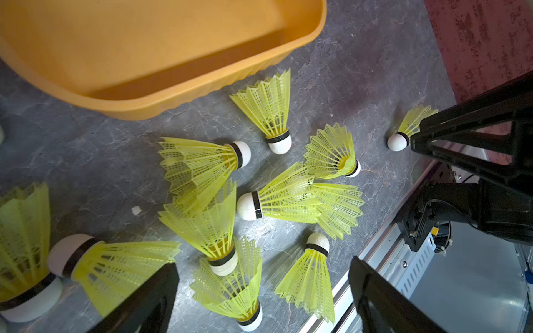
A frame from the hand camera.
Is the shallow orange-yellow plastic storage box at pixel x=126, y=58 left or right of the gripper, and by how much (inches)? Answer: left: 4.8 inches
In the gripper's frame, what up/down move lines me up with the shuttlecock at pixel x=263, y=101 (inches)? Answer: up: 2.3 inches
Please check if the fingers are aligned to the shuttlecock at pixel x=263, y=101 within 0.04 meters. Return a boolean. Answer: false
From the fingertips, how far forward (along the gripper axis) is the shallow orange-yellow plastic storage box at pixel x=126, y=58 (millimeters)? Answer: 126 millimeters
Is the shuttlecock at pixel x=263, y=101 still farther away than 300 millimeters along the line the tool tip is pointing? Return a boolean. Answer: false
